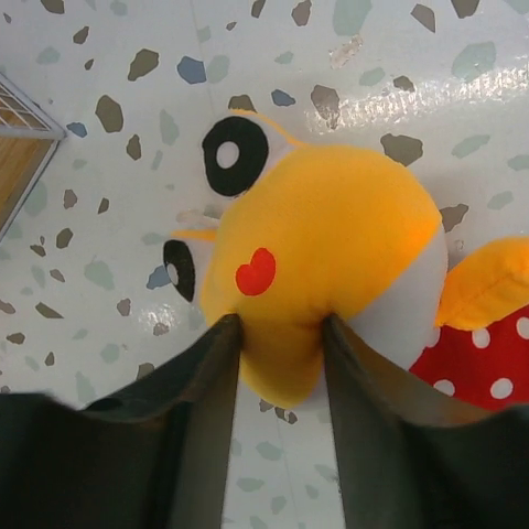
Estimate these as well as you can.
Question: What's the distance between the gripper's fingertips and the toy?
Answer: The toy lies roughly 1.5 inches from the fingertips.

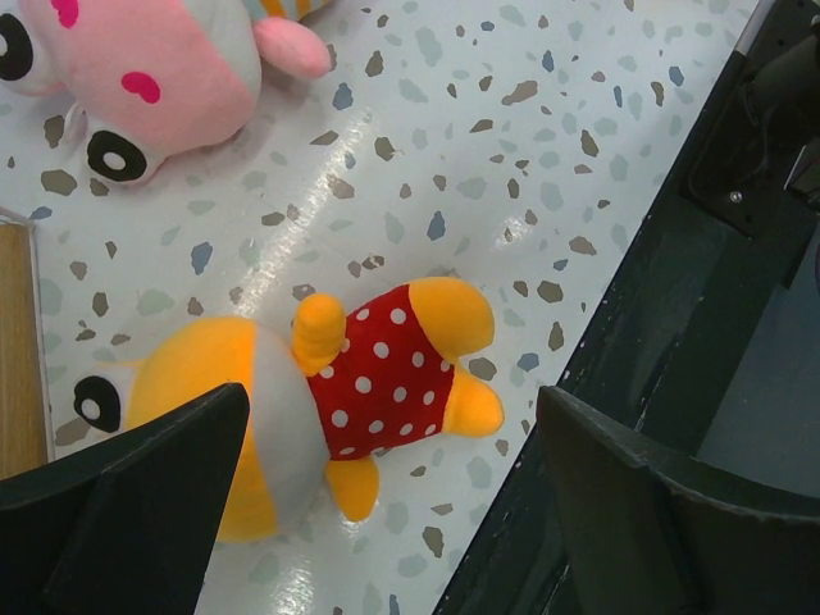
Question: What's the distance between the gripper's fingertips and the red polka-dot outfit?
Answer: The red polka-dot outfit lies roughly 3.8 inches from the fingertips.

